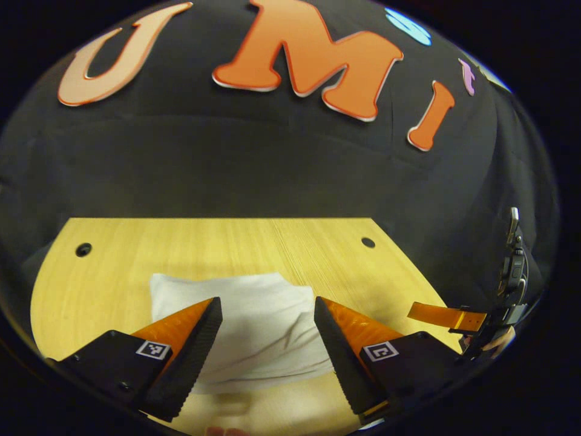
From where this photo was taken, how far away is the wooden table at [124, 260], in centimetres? 28.8cm
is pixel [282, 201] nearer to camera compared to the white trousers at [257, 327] nope
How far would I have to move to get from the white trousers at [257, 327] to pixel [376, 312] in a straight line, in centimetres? 26.6cm
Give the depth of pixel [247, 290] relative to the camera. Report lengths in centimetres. 32.7cm
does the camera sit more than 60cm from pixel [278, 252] nope
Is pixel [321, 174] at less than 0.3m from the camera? nope
